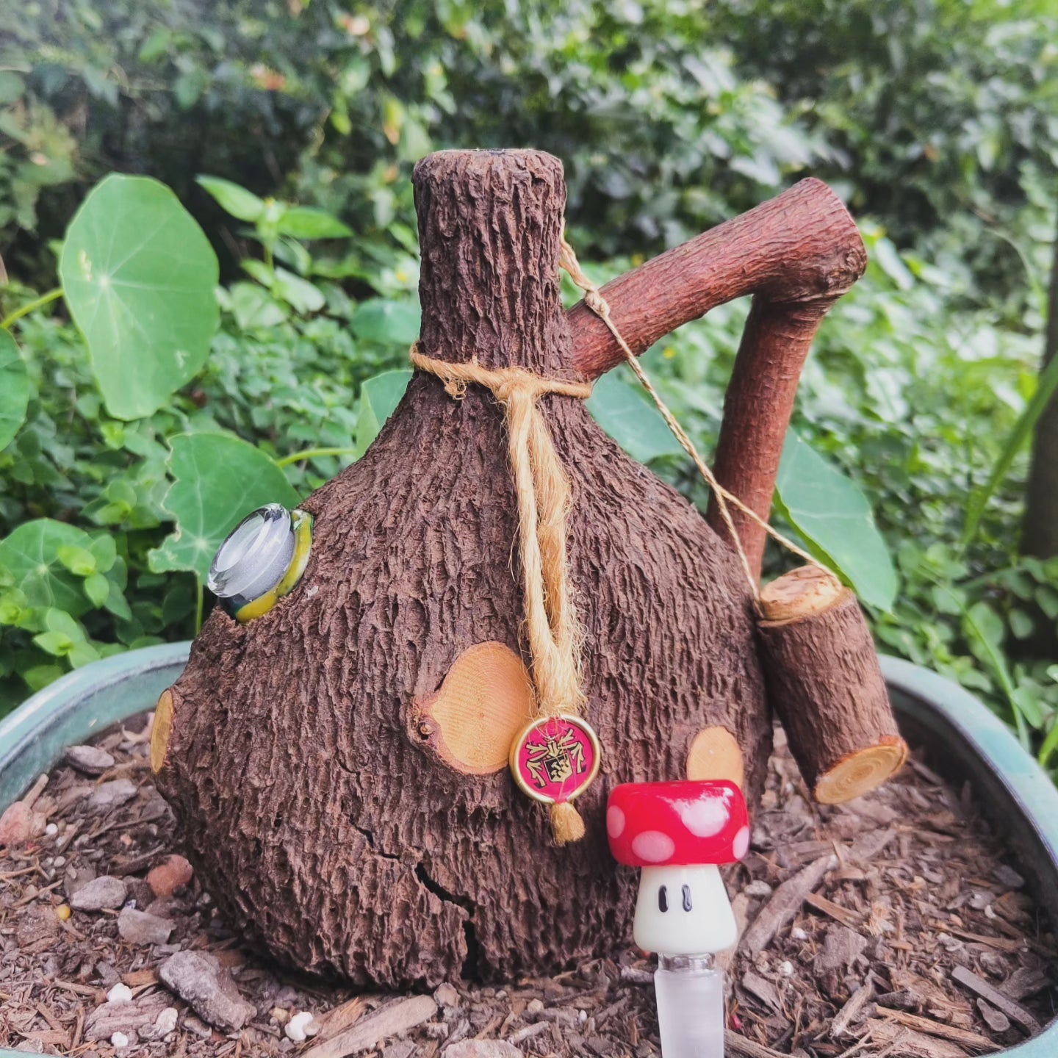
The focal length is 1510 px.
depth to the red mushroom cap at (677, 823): 33.9 centimetres.
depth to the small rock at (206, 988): 36.2 centimetres.
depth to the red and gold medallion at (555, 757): 34.7 centimetres.
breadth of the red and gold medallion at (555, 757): 2.1 centimetres.
